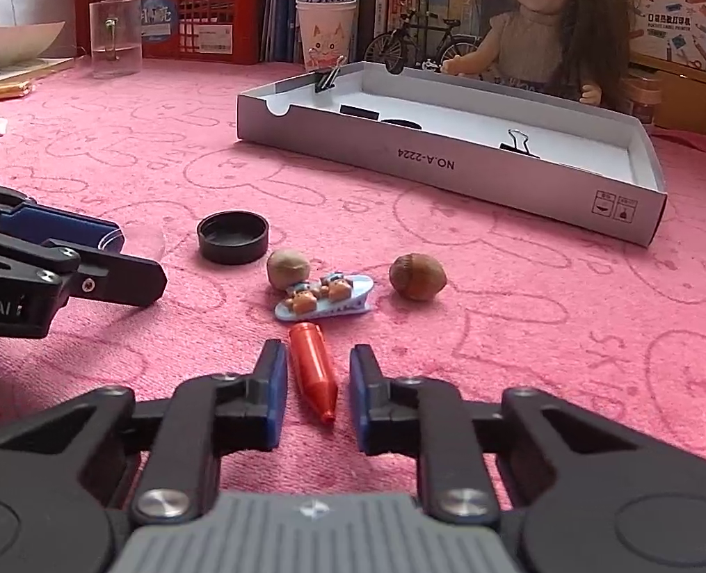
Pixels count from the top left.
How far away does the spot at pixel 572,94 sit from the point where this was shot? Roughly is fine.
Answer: about 49 cm
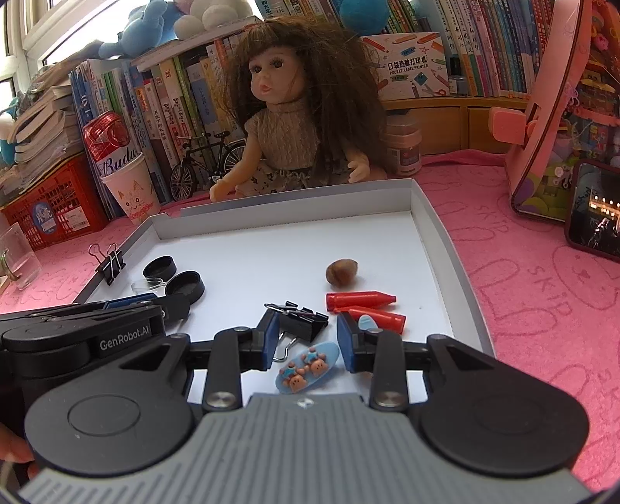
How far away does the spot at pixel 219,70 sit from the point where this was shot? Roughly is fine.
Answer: about 36 cm
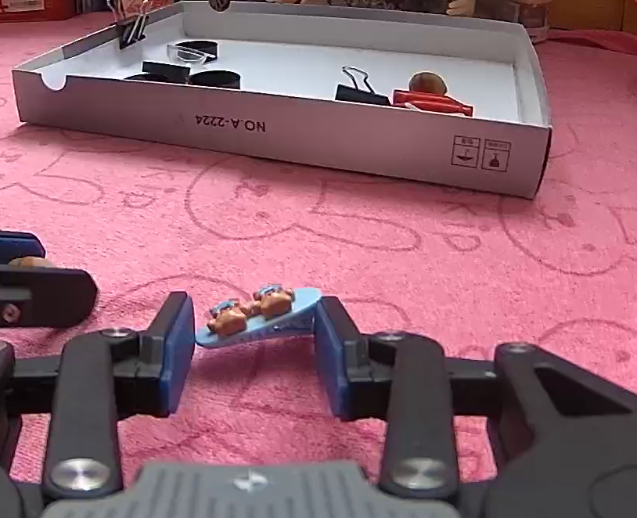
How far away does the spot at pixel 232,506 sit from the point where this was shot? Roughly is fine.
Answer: about 6 cm
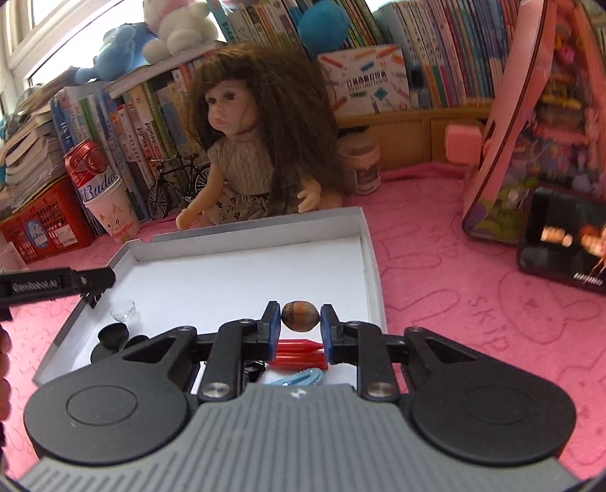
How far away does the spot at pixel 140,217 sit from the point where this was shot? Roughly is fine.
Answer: about 46 cm
